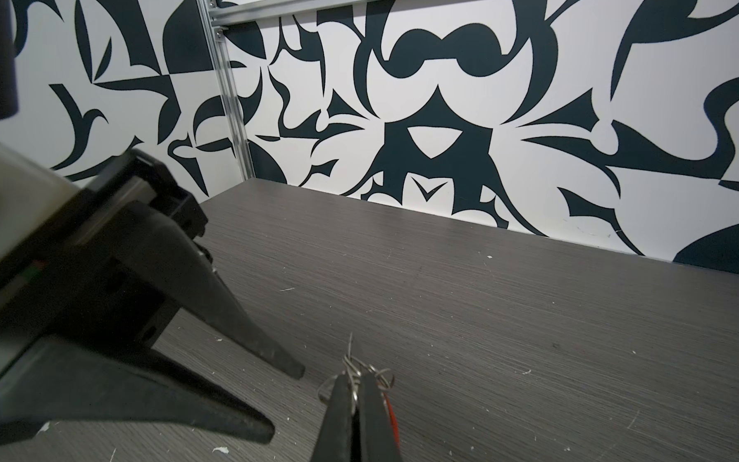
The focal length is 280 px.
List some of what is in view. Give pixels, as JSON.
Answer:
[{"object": "red-orange tag", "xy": [395, 425]}]

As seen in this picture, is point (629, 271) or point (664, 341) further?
point (629, 271)

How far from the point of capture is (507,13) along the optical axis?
0.453 metres

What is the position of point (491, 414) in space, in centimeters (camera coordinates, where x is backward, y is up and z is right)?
(-29.1, -17.6, 12.5)

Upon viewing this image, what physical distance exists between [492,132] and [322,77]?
390 millimetres

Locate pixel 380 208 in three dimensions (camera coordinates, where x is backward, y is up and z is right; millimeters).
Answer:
(-686, 51, 25)

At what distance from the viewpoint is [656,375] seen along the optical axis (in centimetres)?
32.3

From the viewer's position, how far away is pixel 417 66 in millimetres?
539

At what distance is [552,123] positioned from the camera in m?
0.495

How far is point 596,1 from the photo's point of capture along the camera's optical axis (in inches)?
16.11

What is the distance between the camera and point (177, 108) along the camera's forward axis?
2.227ft

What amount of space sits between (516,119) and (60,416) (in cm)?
61.0

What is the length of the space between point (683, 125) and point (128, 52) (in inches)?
40.05

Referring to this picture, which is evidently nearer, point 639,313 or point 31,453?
point 31,453

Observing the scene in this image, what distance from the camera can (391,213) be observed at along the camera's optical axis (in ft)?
2.175

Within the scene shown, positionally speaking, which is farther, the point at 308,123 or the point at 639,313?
the point at 308,123

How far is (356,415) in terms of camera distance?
0.079 m

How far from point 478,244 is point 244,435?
1.680 feet
